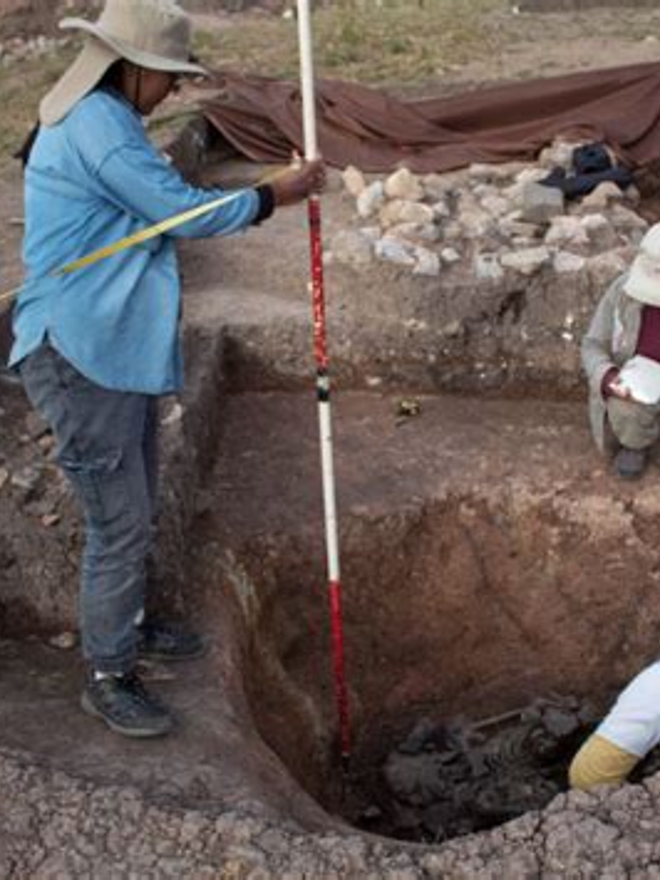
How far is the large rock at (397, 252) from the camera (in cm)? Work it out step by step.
Edges: (374, 244), (415, 256)
Physical span ≈ 22.0 cm
Span in pixels = √((415 - 374)² + (256 - 244)²) = 43 px
Focal length ≈ 1210 px
Distance from the camera = focal length · physical span / span in pixels = 1210 · 22.0 / 43 = 619.1 cm
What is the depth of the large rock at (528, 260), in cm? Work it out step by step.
Edges: (501, 263), (551, 257)
Physical span ≈ 25.7 cm
Span in pixels = √((551 - 501)² + (263 - 257)²) = 50 px
Distance from the camera = focal length · physical span / span in pixels = 1210 · 25.7 / 50 = 621.9 cm
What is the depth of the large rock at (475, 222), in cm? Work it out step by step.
Edges: (458, 221), (493, 221)
Physical span ≈ 20.2 cm
Span in pixels = 493 - 458 = 35 px
Distance from the camera = focal length · physical span / span in pixels = 1210 · 20.2 / 35 = 698.3 cm
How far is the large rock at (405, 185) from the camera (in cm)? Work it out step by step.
Edges: (383, 186), (421, 186)
Physical span ≈ 22.6 cm
Span in pixels = 421 - 383 = 38 px
Distance from the camera = focal length · physical span / span in pixels = 1210 · 22.6 / 38 = 719.6 cm
